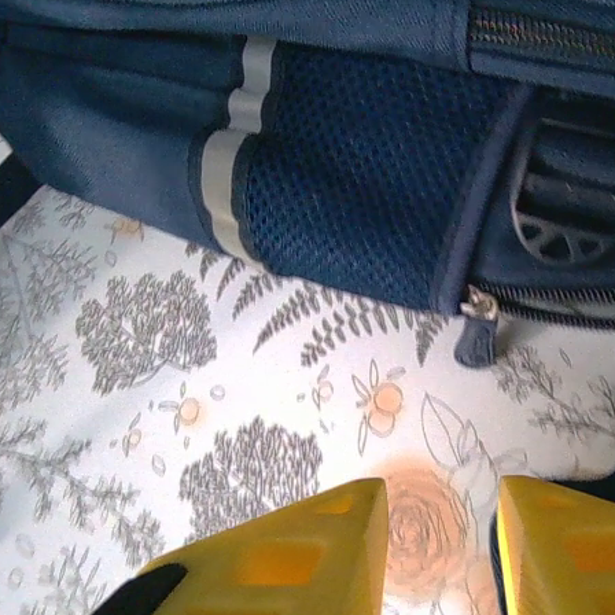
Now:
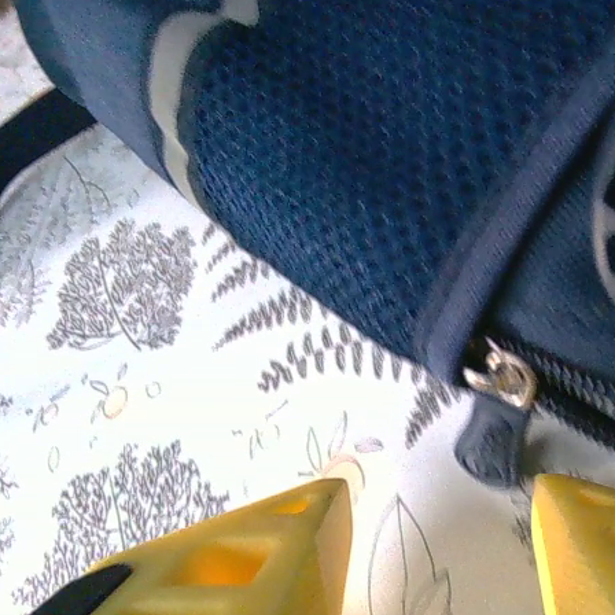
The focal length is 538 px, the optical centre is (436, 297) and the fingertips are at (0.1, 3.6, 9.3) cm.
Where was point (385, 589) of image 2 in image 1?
[437, 442]
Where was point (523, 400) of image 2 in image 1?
[493, 313]
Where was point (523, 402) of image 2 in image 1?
[493, 314]
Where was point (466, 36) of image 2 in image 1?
[415, 129]
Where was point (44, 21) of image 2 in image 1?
[51, 143]
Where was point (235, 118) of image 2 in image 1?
[277, 197]
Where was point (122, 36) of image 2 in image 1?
[164, 154]
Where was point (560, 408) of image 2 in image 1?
[513, 309]
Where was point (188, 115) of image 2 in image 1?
[240, 201]
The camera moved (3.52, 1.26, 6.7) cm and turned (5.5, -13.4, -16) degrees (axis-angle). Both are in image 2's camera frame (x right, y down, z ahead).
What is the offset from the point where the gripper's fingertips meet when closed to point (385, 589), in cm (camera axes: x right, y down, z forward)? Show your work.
In image 1: (437, 442)
Lens distortion: small
With the camera's turn undone = (437, 442) rotated by (-5.5, 13.4, 16) degrees = (515, 514)
Disparity in x = 515 − 385 = 130 px
Pixels from centre = 515 − 436 = 79 px
Depth = (focal length × move right − pixels from centre × move ahead) ÷ disparity = (538 × 3.52 − 79 × 6.7) ÷ 130 = (1893.76 − 529.3) ÷ 130 = 1364.46 ÷ 130 = 10.5 cm
Right of the camera = (x − centre x) × depth ÷ focal length = (385 − 436) × 10.5 ÷ 538 = -1.0 cm
Down from the camera = (y − centre y) × depth ÷ focal length = (589 − 297) × 10.5 ÷ 538 = 5.7 cm
From the fingertips = (right, down, depth) − fingertips = (-1.0, 5.7, 10.5) − (0.1, 3.6, 9.3) = (-1.1, 2.1, 1.2) cm
If I closed now, would that point be between the fingertips? no
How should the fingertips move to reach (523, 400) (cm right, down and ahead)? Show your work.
In image 1: (493, 313)
Lens distortion: small
With the camera's turn undone = (493, 313) rotated by (-5.5, 13.4, 16) degrees = (611, 401)
Disparity in x = 611 − 523 = 88 px
Pixels from centre = 611 − 436 = 175 px
Depth = (focal length × move right − pixels from centre × move ahead) ÷ disparity = (538 × 3.52 − 175 × 6.7) ÷ 88 = (1893.76 − 1172.5) ÷ 88 = 721.26 ÷ 88 = 8.2 cm
Right of the camera = (x − centre x) × depth ÷ focal length = (523 − 436) × 8.2 ÷ 538 = 1.3 cm
Down from the camera = (y − centre y) × depth ÷ focal length = (400 − 297) × 8.2 ÷ 538 = 1.6 cm
From the fingertips = (right, down, depth) − fingertips = (1.3, 1.6, 8.2) − (0.1, 3.6, 9.3) = (1.2, -2.0, -1.1) cm
If I closed now, would that point be between the fingertips? no
